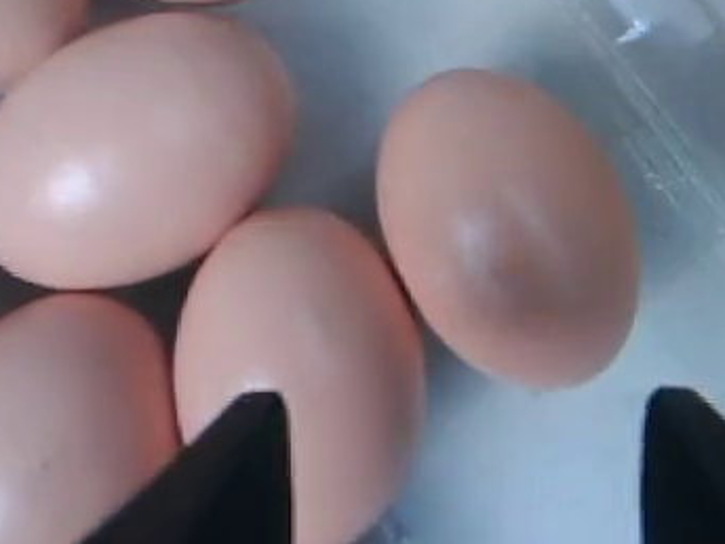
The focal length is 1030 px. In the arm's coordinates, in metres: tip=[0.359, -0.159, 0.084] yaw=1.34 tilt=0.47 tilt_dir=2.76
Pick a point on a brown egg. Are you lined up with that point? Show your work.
Brown egg: at (296, 313)
Going straight down, the gripper lands at: (438, 416)
Gap right in the picture ≈ -0.024 m
Gap up in the picture ≈ 0.018 m
Picture right, in the arm's axes = (cos(yaw), sin(yaw)) = (cos(1.34), sin(1.34)) = (0.229, 0.973)
Picture up, in the arm's axes = (-sin(yaw), cos(yaw)) = (-0.973, 0.229)
Move = gap right × picture right + gap up × picture up = -0.024 × (0.229, 0.973) + 0.018 × (-0.973, 0.229) = (-0.023, -0.019) m
Target = tip + move = (0.359, -0.159) + (-0.023, -0.019) = (0.336, -0.178) m
Length of the move = √((-0.023)² + (-0.019)²) = 0.030 m
Lined up (within 0.02 m)? 0.030 ≥ 0.02, so no
